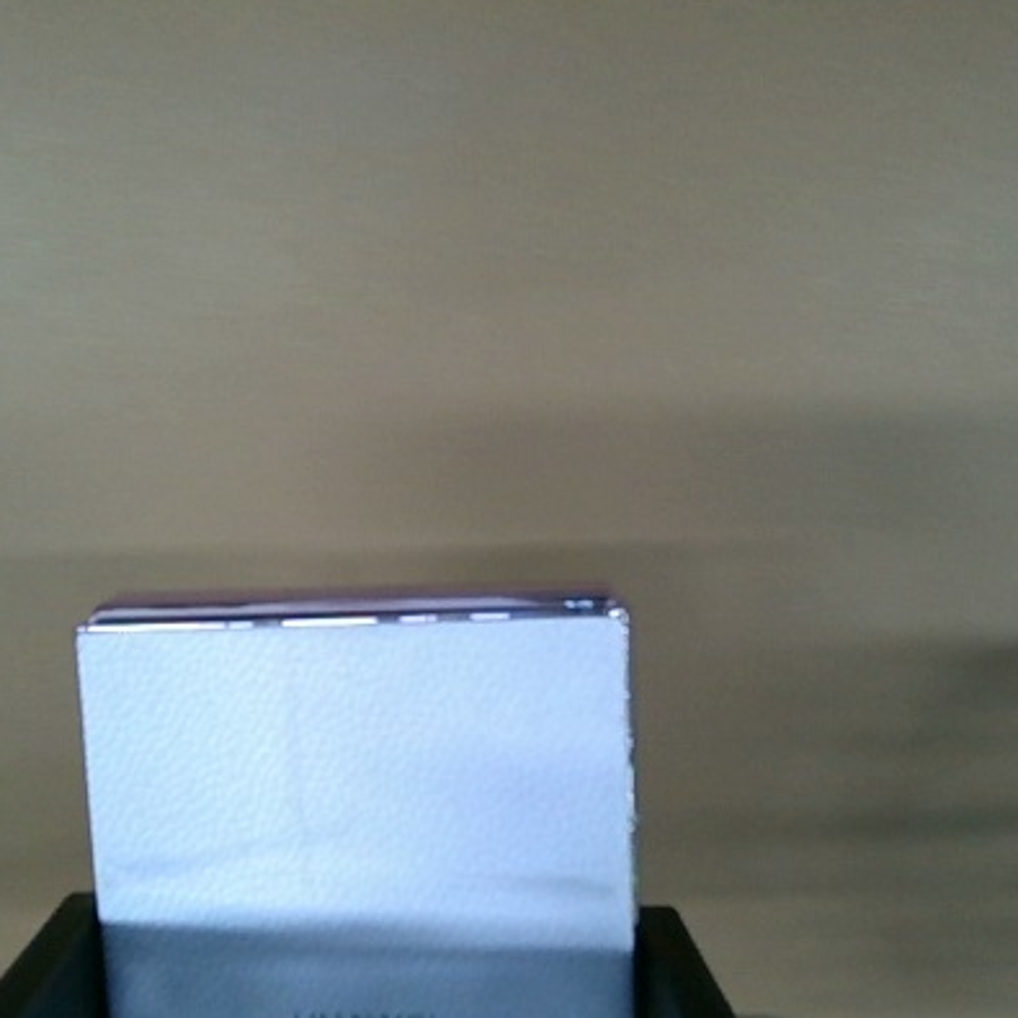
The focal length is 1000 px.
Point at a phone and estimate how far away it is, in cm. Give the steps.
Location: (359, 800)
Opposite edges: (99, 898), (632, 886)
Apparent size = sqrt((632 - 99)^2 + (898 - 886)^2) = 533 px
Actual size: about 7.1 cm
Distance from the camera = focal length * actual size / apparent size = 1000 * 7.1 / 533 = 13.3 cm
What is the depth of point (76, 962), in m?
0.14
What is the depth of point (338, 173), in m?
0.22
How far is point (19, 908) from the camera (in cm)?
25.6
